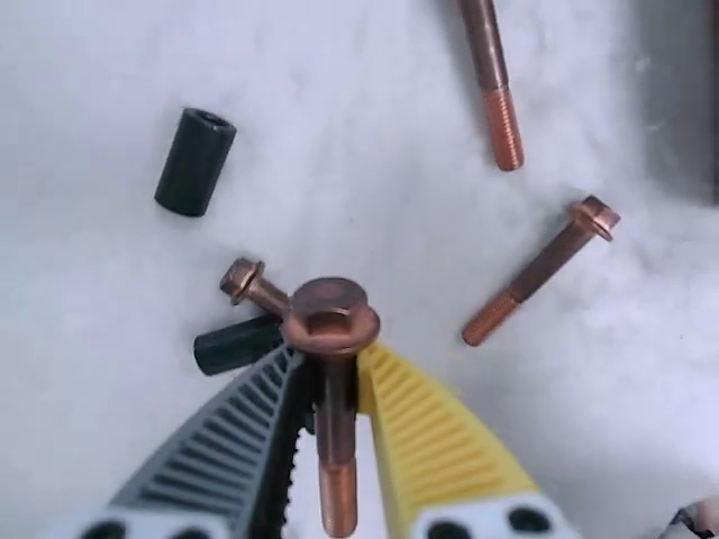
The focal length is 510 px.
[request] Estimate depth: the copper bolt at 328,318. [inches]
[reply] 4.5
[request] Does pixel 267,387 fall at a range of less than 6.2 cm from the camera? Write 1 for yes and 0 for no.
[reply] 0
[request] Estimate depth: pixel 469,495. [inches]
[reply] 3.3
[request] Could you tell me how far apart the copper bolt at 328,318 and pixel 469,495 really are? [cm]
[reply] 4.8
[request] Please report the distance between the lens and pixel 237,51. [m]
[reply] 0.174
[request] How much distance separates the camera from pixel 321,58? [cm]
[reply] 17.4
